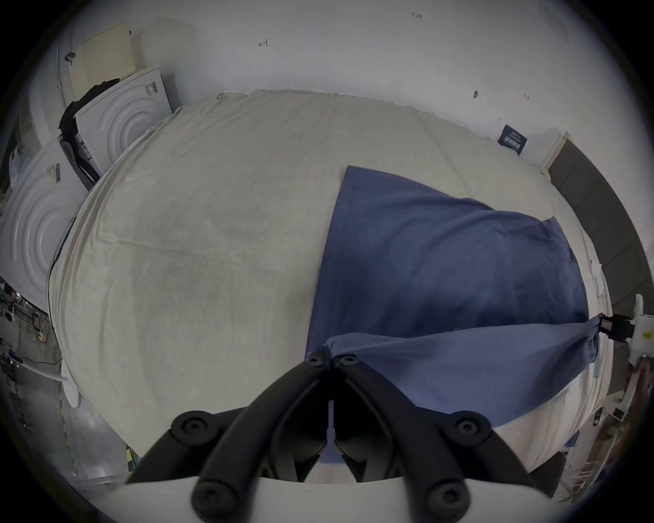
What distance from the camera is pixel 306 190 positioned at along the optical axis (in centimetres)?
25.3

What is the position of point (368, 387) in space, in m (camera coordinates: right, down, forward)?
(0.016, 0.050, 0.066)

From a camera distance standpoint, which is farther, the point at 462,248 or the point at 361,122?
the point at 361,122

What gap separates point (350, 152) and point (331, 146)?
3.7 centimetres

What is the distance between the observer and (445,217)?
245mm

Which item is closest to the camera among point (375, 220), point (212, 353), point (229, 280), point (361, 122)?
point (212, 353)

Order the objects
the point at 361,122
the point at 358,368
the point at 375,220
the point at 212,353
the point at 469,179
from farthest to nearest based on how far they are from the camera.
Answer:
the point at 361,122, the point at 469,179, the point at 375,220, the point at 212,353, the point at 358,368

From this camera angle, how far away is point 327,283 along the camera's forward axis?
0.622 feet

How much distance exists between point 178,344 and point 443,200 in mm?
400

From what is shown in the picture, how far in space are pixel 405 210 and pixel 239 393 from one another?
0.936 feet

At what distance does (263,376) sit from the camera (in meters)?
0.15

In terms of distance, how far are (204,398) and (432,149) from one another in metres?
0.57

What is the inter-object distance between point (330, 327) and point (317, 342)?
0.70 inches

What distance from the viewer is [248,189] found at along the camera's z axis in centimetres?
25.3

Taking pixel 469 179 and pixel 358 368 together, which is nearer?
pixel 358 368

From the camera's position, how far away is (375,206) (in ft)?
0.80

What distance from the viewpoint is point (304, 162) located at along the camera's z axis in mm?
286

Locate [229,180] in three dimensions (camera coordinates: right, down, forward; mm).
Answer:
(-154, -128, 263)

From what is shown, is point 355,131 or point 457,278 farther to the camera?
point 355,131

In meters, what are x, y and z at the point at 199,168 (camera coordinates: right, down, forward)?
(-0.238, -0.175, 0.283)

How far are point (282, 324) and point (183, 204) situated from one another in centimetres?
24.5

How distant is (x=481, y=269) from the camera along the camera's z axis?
0.676 ft

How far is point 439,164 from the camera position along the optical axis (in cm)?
31.8
